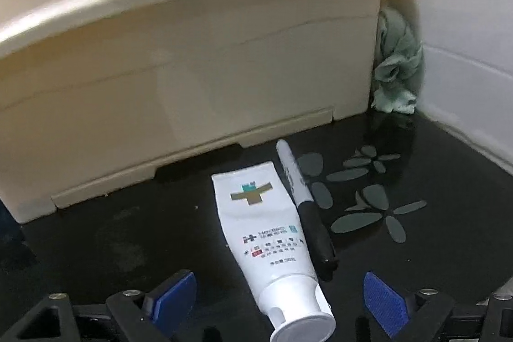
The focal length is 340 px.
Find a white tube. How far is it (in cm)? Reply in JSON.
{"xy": [270, 242], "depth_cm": 17.5}
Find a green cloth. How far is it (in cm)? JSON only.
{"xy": [398, 69], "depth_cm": 31.0}
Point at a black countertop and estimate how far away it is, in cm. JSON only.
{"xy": [464, 206], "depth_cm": 22.2}
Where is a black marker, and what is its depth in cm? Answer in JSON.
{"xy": [304, 206], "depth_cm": 22.3}
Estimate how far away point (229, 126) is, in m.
0.280
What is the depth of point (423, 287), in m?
0.175
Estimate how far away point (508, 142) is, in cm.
24.5
